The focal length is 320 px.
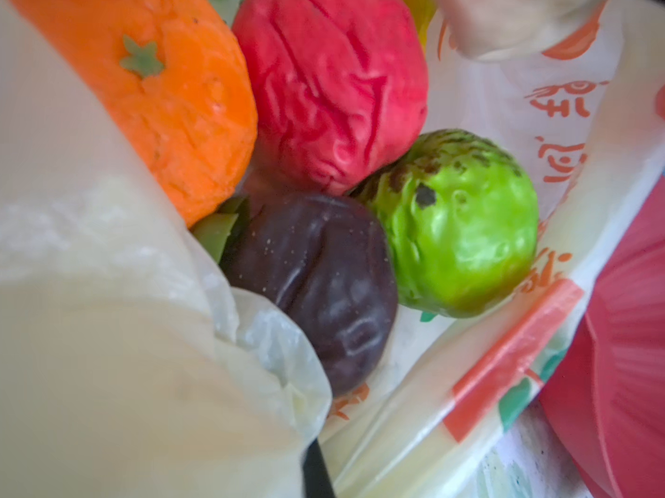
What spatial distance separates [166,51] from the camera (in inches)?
2.71

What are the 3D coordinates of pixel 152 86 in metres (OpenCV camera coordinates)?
(-0.041, -0.034, 0.067)

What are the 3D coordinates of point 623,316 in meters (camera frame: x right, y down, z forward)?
(0.255, 0.056, 0.317)

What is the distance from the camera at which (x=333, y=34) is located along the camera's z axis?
8.9cm

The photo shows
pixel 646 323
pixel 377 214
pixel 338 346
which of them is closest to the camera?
pixel 338 346

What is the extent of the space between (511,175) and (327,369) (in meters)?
0.083

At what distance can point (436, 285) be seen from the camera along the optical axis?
0.110 meters

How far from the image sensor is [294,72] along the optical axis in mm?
89

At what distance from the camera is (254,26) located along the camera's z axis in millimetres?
89

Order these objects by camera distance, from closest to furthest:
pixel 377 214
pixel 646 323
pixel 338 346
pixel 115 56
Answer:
pixel 115 56 → pixel 338 346 → pixel 377 214 → pixel 646 323

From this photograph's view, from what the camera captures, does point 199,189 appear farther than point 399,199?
No

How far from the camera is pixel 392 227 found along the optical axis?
0.106m

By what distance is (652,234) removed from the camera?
0.297 meters

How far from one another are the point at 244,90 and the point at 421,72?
0.186ft

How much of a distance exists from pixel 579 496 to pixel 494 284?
22.4 cm

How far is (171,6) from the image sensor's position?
7.1 cm

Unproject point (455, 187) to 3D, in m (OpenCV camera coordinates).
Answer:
(0.037, -0.018, 0.105)

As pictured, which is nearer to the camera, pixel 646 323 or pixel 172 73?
pixel 172 73

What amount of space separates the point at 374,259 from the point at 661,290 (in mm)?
343

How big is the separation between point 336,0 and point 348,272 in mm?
71

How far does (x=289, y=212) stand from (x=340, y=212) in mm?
15

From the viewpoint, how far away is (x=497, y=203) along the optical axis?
108mm

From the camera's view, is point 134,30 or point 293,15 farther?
point 293,15
